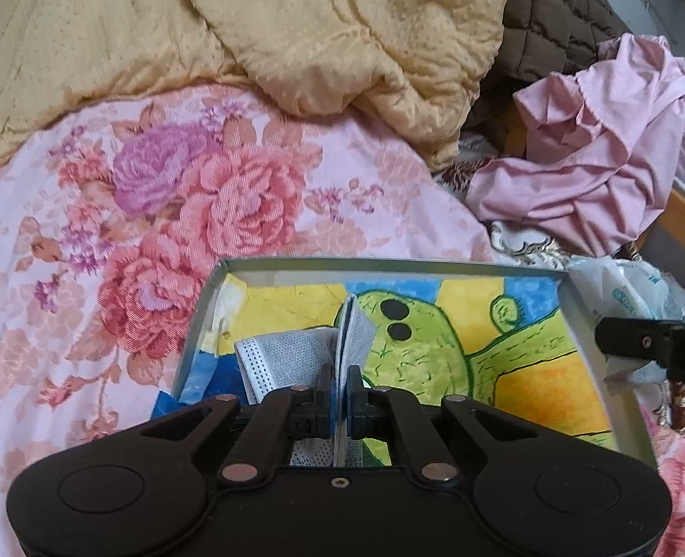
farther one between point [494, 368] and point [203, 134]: point [203, 134]
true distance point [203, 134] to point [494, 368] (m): 0.402
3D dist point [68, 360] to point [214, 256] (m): 0.177
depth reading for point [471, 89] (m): 0.450
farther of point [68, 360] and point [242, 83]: point [242, 83]
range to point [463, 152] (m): 0.545
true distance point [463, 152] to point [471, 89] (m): 0.122
